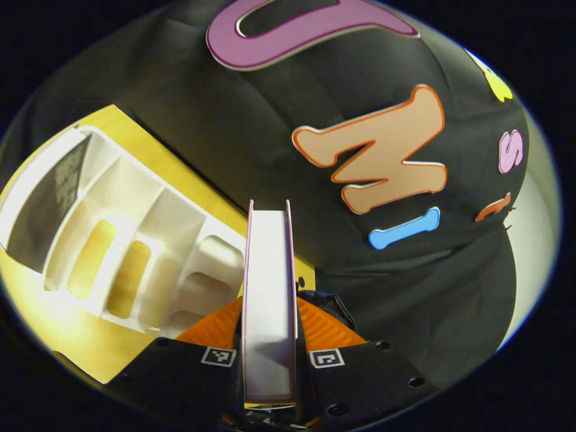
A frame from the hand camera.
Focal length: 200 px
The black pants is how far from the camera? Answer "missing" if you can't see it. missing
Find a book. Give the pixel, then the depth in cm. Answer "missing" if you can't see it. (269,300), 10.4 cm
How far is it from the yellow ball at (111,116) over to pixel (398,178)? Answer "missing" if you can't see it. missing
